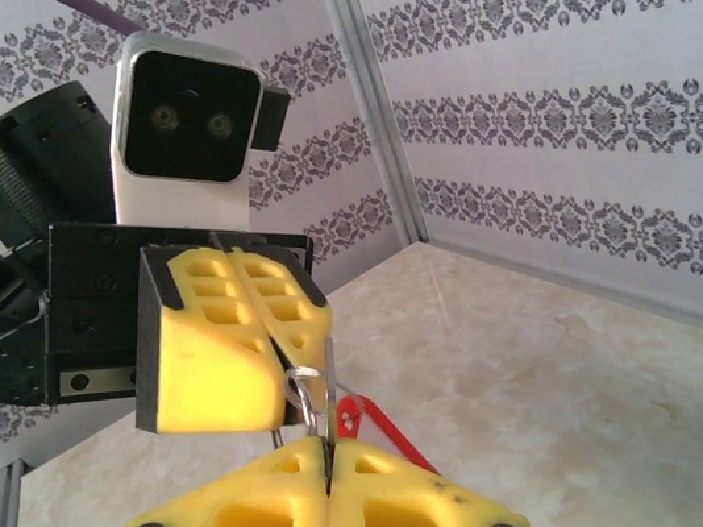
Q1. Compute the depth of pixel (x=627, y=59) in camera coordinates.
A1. 0.511 meters.

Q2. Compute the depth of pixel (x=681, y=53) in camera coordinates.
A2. 0.469 meters.

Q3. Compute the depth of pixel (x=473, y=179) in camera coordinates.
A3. 0.783 meters.

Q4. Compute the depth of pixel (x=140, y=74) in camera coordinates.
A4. 0.159 meters.

